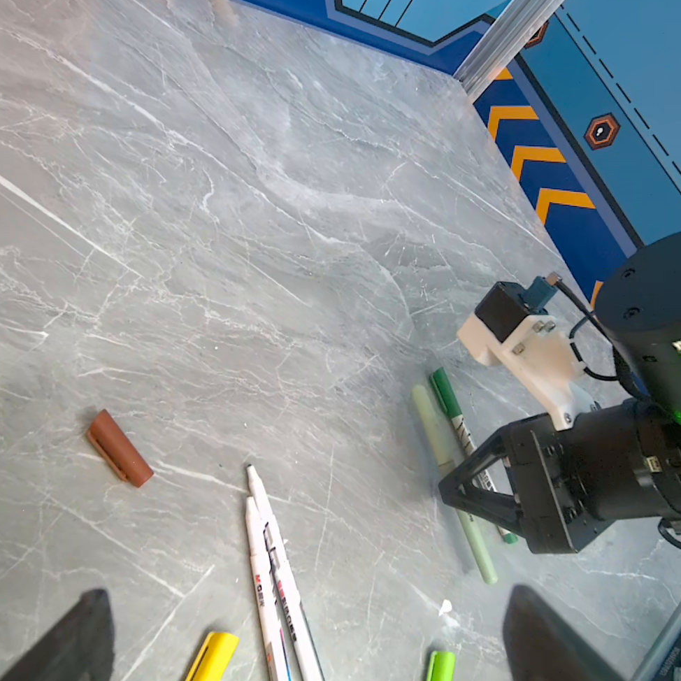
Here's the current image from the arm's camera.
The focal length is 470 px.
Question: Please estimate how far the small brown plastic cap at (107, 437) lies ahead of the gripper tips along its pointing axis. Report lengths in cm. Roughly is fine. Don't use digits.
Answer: fourteen centimetres

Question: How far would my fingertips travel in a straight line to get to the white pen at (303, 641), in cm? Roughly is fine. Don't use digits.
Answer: nineteen centimetres

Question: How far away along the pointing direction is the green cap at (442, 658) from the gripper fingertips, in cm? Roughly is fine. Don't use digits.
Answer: twelve centimetres

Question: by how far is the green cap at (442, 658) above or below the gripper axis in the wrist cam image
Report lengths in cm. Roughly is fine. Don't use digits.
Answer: down by twenty-one centimetres

